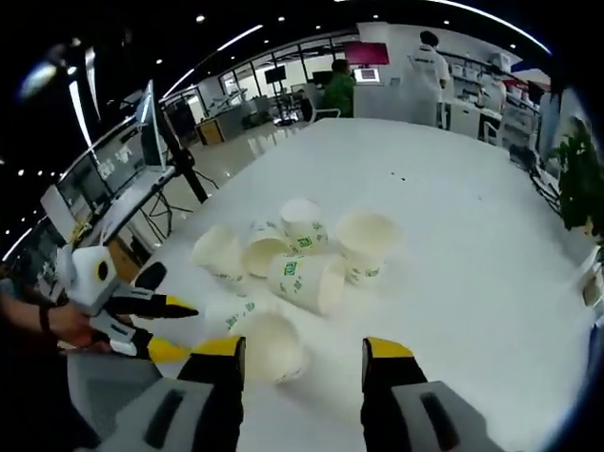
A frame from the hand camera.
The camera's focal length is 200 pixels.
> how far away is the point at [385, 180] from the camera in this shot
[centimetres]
The camera is separated from the point at [385, 180] by 44.2 cm.
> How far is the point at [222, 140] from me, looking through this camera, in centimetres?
Seen from the camera, the point at [222, 140] lies at a depth of 418.6 cm.
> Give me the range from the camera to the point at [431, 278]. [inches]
The point at [431, 278] is at a depth of 9.5 in.
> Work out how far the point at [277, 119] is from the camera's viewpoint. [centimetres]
The depth of the point at [277, 119] is 448.0 cm.
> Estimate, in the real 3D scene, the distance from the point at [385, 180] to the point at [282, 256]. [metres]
The 3D distance between the point at [385, 180] and the point at [282, 256] comes to 0.327 m.
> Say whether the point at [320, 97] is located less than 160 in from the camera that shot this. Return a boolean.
true
